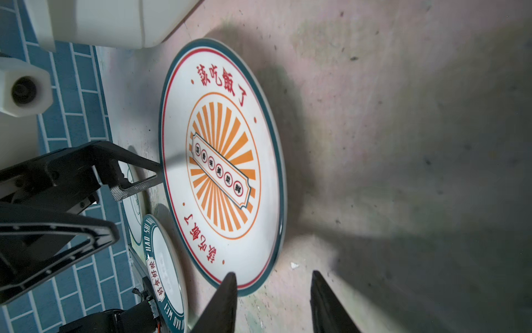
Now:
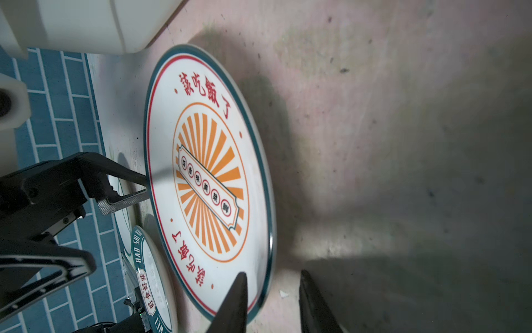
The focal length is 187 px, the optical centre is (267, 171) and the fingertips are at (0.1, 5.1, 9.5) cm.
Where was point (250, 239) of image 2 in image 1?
[260, 216]
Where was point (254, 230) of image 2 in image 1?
[265, 207]
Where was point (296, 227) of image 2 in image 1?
[307, 202]
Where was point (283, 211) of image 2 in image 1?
[294, 188]
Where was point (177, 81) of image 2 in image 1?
[194, 73]
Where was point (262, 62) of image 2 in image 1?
[278, 53]
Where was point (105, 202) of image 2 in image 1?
[117, 188]
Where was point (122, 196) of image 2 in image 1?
[133, 183]
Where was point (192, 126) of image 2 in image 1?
[207, 115]
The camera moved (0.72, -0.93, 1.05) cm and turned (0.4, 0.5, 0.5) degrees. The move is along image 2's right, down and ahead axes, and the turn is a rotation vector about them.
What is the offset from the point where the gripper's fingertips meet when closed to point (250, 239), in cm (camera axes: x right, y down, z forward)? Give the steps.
Same point in image 1: (260, 216)
Lens distortion: small
Corrected for the turn = (260, 216) rotated by (-0.4, -0.5, -0.5) degrees = (259, 217)
Shift in y = 217 - 239 = -22 px
Pixels from centre = 217 - 171 = 46 px
Depth = (focal length * move down - pixels from centre * move ahead) / shift = (187 * (-0.93) - 46 * 1.05) / (-22) = (-173.91 - 48.3) / (-22) = -222.21 / (-22) = 10.1 cm
Right of the camera ≈ -0.9 cm
Down from the camera ≈ 3.4 cm
From the fingertips = (right, down, depth) - fingertips = (-0.9, 3.4, 10.1) - (0.1, 5.1, 9.5) = (-1.0, -1.7, 0.6) cm
Between the fingers? maybe
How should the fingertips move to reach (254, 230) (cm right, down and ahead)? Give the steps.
Same point in image 1: (265, 207)
Lens distortion: small, but non-square pixels can throw off triangulation
Depth ≈ 10.1 cm
Right of the camera ≈ -0.7 cm
Down from the camera ≈ 3.0 cm
From the fingertips = (right, down, depth) - fingertips = (-0.7, 3.0, 10.1) - (0.1, 5.1, 9.5) = (-0.8, -2.1, 0.6) cm
Between the fingers? maybe
